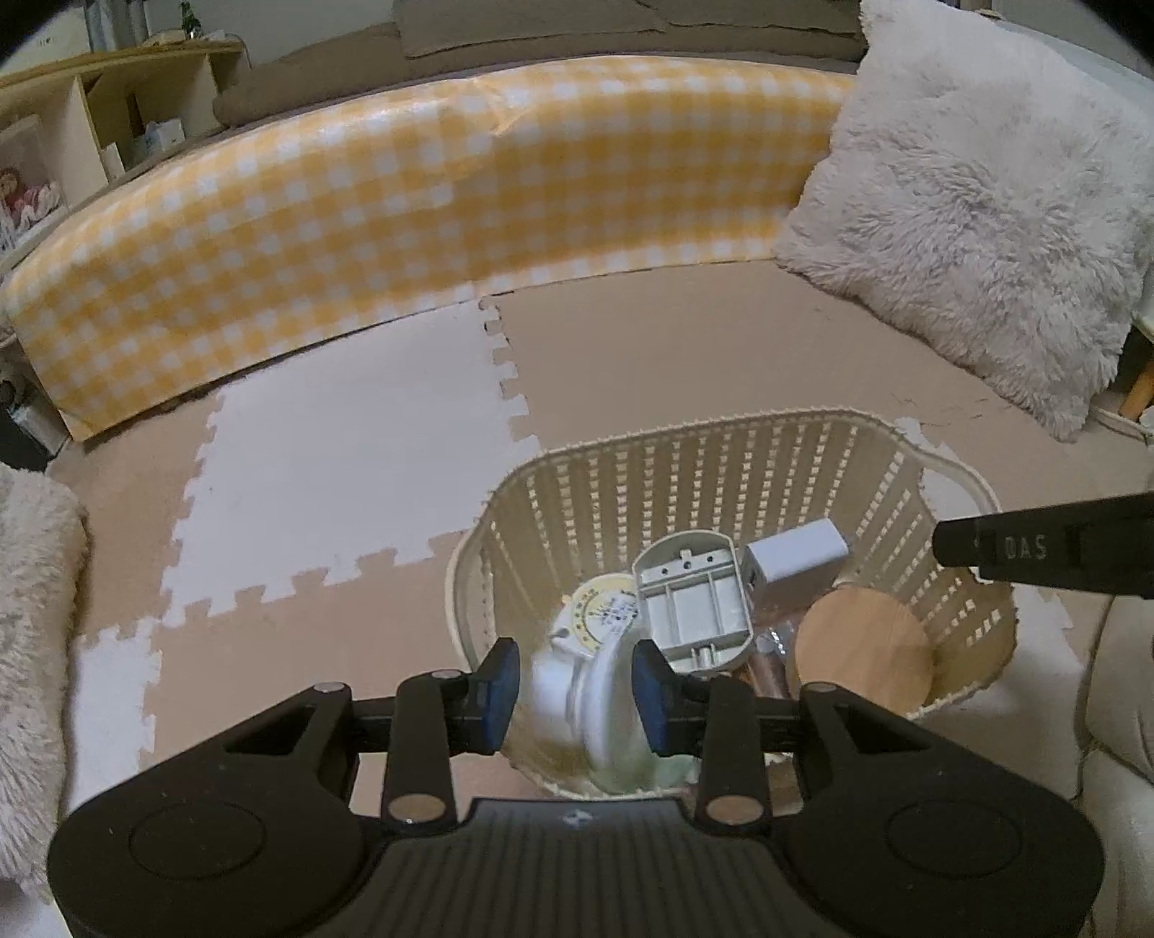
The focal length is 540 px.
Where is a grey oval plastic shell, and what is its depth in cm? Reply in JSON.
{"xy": [696, 607], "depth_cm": 23.5}
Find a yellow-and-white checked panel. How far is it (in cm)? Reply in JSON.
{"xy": [433, 194], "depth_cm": 38.3}
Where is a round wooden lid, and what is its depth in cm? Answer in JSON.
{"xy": [862, 660], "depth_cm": 19.7}
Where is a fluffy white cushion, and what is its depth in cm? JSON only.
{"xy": [974, 239], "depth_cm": 30.5}
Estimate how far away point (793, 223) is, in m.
0.468
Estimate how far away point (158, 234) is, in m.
0.314
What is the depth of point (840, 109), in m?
0.367
